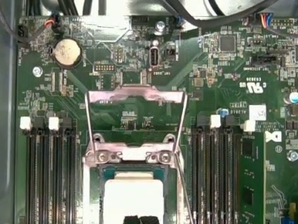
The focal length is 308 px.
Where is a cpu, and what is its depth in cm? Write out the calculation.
Pixel: (132, 204)
Edge pixels: (103, 206), (164, 206)
Apparent size = 164 − 103 = 61 px
Physical size ≈ 4.5 cm
Depth = focal length × physical size / apparent size = 308 × 4.5 / 61 = 22.7 cm
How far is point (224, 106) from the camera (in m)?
0.235
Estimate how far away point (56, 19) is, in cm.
22.4
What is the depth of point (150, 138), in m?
0.235
